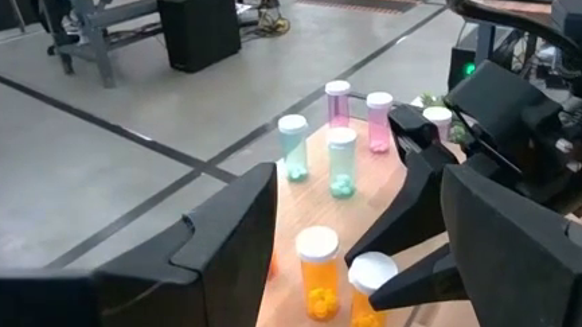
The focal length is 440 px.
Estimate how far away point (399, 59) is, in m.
3.349
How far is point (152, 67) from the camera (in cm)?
345.9
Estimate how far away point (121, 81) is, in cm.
325.8
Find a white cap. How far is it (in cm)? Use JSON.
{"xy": [374, 269], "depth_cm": 25.3}
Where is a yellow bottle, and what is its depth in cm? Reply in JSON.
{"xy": [317, 245], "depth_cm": 26.9}
